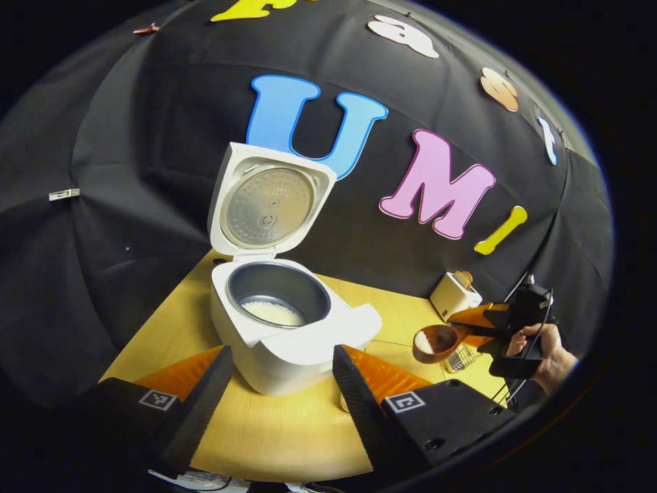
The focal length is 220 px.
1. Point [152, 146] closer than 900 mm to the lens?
Yes
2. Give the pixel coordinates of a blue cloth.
I don't see a blue cloth.
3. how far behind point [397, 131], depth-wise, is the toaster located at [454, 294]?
Around 297 mm
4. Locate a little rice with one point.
[272, 312]
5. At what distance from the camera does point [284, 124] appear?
Around 435 mm
